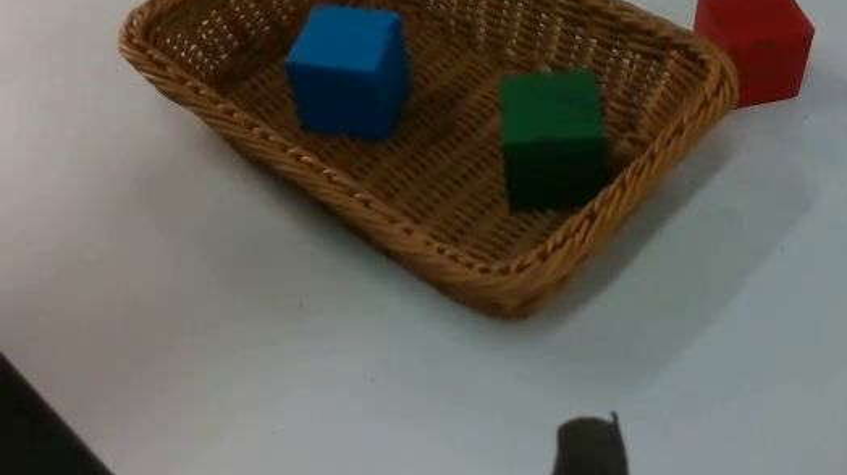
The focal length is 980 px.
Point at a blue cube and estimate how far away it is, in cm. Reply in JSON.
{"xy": [346, 60], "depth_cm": 51.3}
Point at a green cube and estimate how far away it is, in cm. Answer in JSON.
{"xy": [555, 141], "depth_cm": 46.8}
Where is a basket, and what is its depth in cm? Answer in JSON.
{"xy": [487, 13], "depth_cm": 58.3}
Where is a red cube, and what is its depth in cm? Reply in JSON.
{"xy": [755, 21], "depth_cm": 54.2}
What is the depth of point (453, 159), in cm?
53.5
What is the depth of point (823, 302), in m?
0.48
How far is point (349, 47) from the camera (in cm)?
51.9
